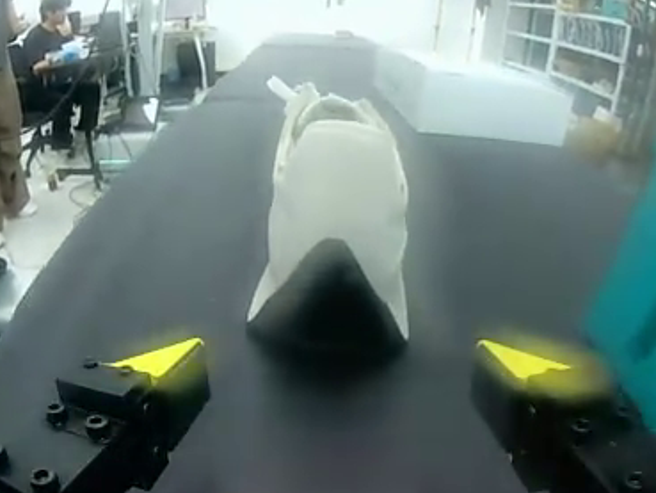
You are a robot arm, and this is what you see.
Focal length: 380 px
lens-to-shoe at (331, 226) distance = 15.8 centimetres
the spot at pixel (555, 177) z-depth = 43.9 centimetres
which nearer the spot at pixel (505, 4) vs the spot at pixel (48, 339) = the spot at pixel (48, 339)
